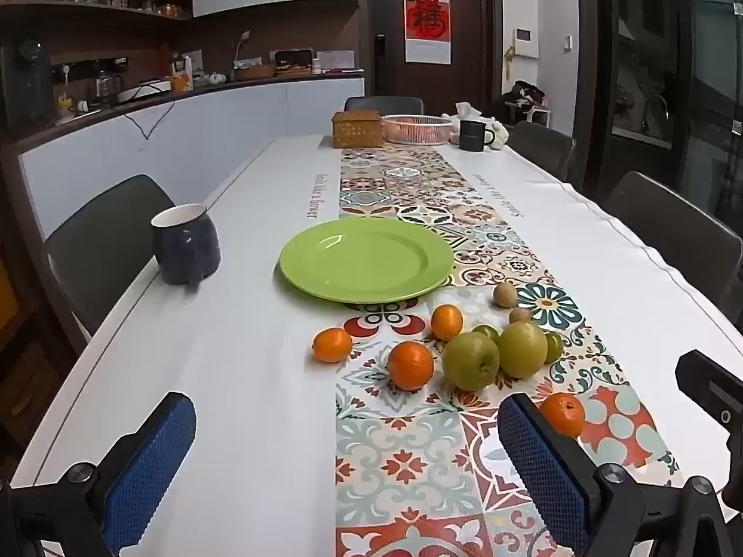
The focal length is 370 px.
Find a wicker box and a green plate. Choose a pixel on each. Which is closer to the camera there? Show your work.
Wicker box: pixel (355, 126), depth ≈ 106.3 cm
Green plate: pixel (352, 259), depth ≈ 48.0 cm
Comparison: 48.0 < 106.3
Answer: green plate
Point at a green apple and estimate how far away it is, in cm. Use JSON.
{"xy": [471, 356], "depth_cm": 27.4}
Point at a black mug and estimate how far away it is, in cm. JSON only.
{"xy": [186, 248], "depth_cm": 40.7}
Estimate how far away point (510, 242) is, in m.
0.527
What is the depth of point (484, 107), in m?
2.306
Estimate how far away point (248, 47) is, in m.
1.964
